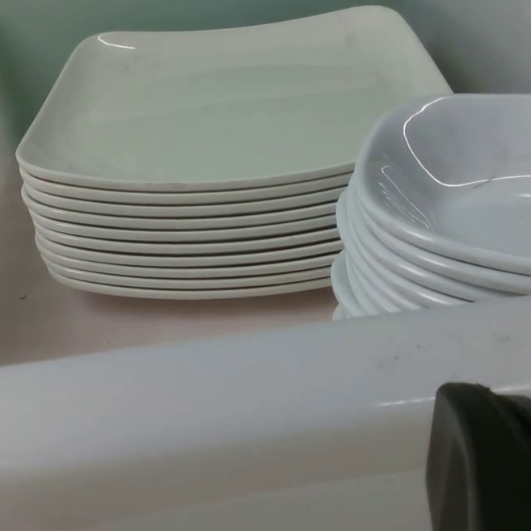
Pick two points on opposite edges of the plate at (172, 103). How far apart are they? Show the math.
True size ≈ 23.6 cm
Opposite edges: (31, 125), (446, 82)
Apparent size = √((446 - 31)² + (125 - 82)²) = 417 px
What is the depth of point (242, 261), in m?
0.359
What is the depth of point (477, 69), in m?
0.481
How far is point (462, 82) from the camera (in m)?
0.505
